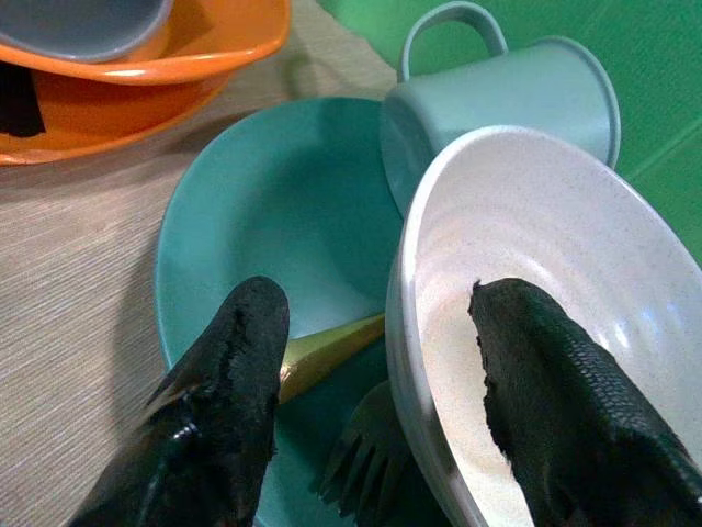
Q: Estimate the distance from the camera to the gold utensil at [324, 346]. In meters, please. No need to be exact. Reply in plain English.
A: About 0.15 meters.
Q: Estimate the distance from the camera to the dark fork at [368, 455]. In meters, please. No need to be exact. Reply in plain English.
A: About 0.13 meters.
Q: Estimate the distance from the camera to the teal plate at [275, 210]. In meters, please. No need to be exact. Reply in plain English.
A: About 0.17 meters.
